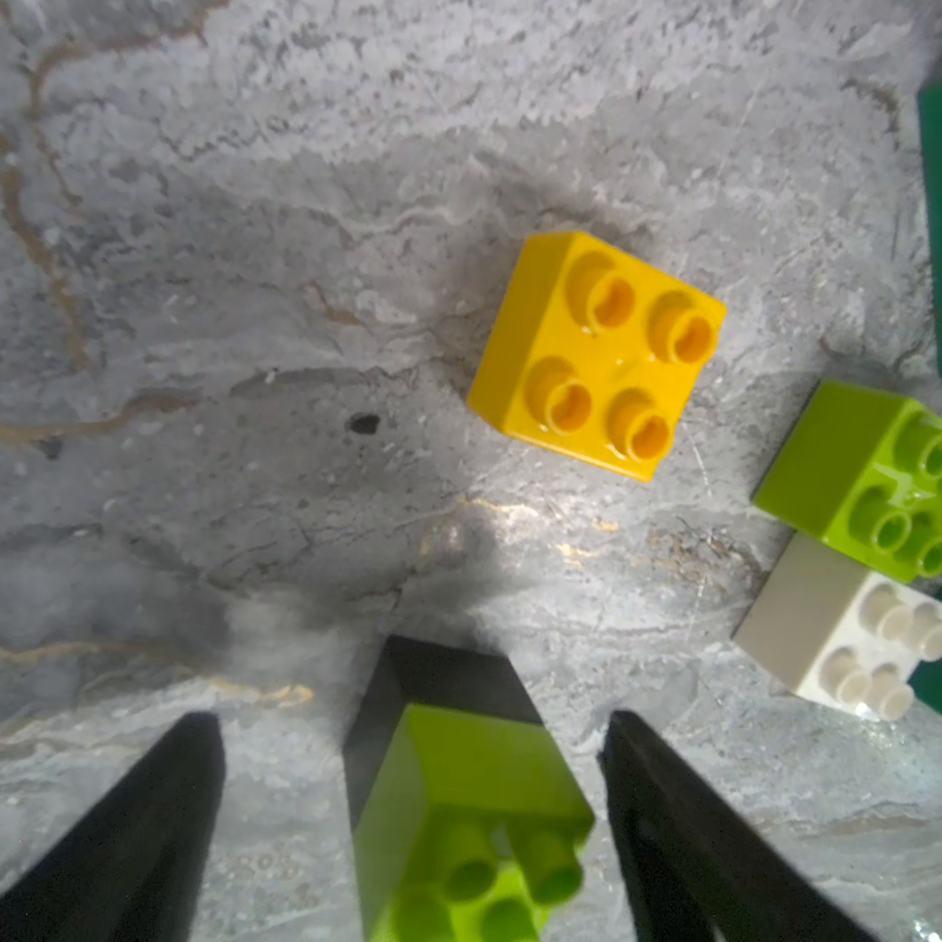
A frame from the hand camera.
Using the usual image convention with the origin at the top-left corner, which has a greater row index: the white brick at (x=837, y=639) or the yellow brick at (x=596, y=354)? the white brick
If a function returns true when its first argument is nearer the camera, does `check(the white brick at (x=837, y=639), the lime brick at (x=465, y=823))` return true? no
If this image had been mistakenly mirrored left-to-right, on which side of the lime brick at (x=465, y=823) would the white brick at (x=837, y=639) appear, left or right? left
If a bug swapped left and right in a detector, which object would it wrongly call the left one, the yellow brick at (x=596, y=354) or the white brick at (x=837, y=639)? the white brick
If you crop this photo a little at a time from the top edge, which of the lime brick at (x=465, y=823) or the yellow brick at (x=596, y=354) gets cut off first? the yellow brick
